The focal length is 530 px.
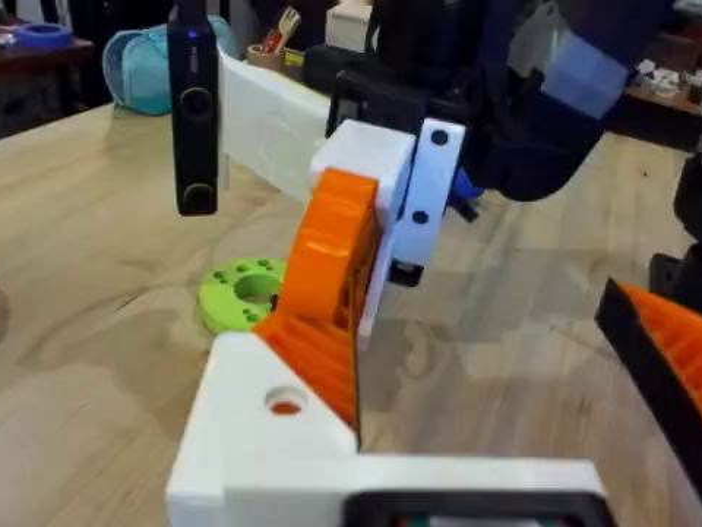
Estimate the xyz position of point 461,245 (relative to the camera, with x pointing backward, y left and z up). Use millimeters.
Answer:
(-547, -114, 19)

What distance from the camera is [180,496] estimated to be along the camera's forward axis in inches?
3.36

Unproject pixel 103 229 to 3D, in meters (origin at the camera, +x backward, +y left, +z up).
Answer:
(-0.495, 0.229, 0.032)

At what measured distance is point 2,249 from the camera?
0.454 meters

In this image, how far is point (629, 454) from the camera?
0.351 m

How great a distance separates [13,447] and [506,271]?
0.415 meters

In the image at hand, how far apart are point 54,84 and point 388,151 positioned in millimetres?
3001

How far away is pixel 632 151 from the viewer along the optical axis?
838 millimetres

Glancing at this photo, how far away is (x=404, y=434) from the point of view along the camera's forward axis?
345 millimetres

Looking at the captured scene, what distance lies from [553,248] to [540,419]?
0.247 meters

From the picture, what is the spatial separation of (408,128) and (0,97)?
303.9cm

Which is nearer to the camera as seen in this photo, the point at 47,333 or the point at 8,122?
the point at 47,333

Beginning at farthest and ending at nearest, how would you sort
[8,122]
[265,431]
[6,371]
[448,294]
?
[8,122], [448,294], [6,371], [265,431]

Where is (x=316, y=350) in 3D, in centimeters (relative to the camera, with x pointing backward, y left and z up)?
(-12.3, 0.8, -2.0)

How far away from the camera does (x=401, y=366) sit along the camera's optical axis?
395 millimetres

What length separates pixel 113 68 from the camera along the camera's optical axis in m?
0.705

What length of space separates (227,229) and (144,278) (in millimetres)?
102

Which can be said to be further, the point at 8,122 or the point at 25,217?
the point at 8,122

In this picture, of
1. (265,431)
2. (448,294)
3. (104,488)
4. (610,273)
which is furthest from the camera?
(610,273)

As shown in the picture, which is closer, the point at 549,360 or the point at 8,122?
the point at 549,360

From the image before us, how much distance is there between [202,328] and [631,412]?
1.055 ft

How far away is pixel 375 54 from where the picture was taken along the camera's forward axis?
28.9 centimetres

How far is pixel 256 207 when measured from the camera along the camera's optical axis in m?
0.560
